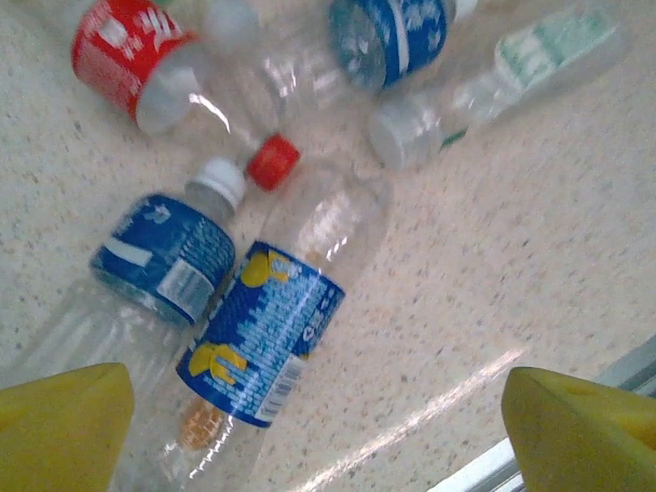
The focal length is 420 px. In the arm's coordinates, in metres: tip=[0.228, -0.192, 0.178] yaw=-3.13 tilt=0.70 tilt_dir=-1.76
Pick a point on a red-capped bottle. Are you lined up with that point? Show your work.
Red-capped bottle: pixel (272, 336)
Spot straight below the gripper: (280, 354)
Gap right in the picture ≈ -0.003 m
Gap up in the picture ≈ 0.008 m
Picture right, in the arm's axes = (cos(yaw), sin(yaw)) = (cos(-3.13), sin(-3.13)) = (-1.000, -0.012)
Picture up, in the arm's axes = (-sin(yaw), cos(yaw)) = (0.012, -1.000)
Move = gap right × picture right + gap up × picture up = -0.003 × (-1.000, -0.012) + 0.008 × (0.012, -1.000) = (0.003, -0.008) m
New position = tip + move = (0.228, -0.192) + (0.003, -0.008) = (0.231, -0.200) m
Distance to move = √(0.003² + (-0.008)²) = 0.009 m
Lined up (within 0.02 m)? 0.009 < 0.02, so yes
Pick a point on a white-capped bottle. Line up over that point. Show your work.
White-capped bottle: pixel (165, 261)
Spot straight below the gripper: (280, 354)
Gap right in the picture ≈ -0.054 m
Gap up in the picture ≈ 0.042 m
Picture right, in the arm's axes = (cos(yaw), sin(yaw)) = (cos(-3.13), sin(-3.13)) = (-1.000, -0.012)
Picture up, in the arm's axes = (-sin(yaw), cos(yaw)) = (0.012, -1.000)
Move = gap right × picture right + gap up × picture up = -0.054 × (-1.000, -0.012) + 0.042 × (0.012, -1.000) = (0.055, -0.041) m
New position = tip + move = (0.228, -0.192) + (0.055, -0.041) = (0.283, -0.233) m
Distance to move = √(0.055² + (-0.041)²) = 0.069 m
Lined up to begin with (within 0.02 m)? 0.069 ≥ 0.02, so no
